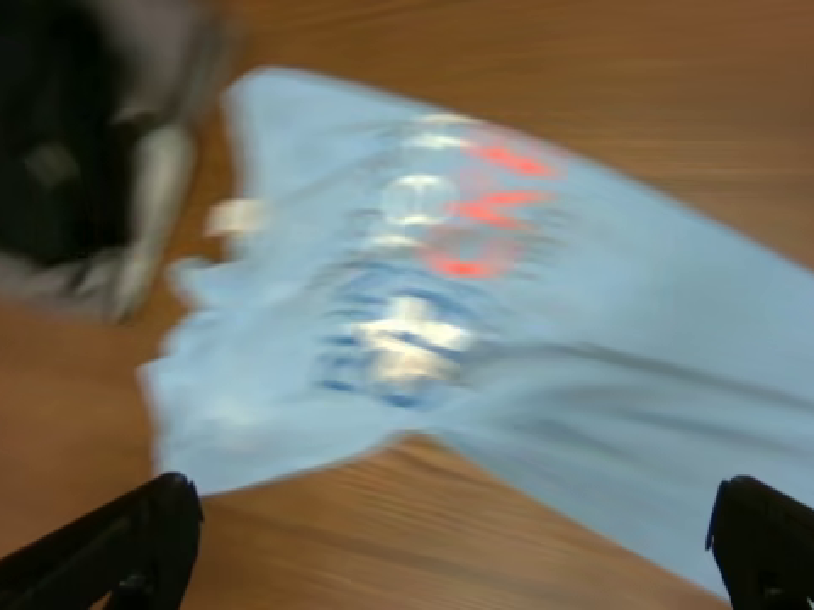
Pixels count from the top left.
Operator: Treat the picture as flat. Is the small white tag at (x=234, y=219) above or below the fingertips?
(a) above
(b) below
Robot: a
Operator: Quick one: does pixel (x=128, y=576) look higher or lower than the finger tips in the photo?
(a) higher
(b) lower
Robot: b
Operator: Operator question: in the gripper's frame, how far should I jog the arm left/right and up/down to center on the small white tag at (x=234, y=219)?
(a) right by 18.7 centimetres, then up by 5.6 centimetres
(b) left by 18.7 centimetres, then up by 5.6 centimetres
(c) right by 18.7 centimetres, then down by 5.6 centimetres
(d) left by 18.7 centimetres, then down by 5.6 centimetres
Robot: d
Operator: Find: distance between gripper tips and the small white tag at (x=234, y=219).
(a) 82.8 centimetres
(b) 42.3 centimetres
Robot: b
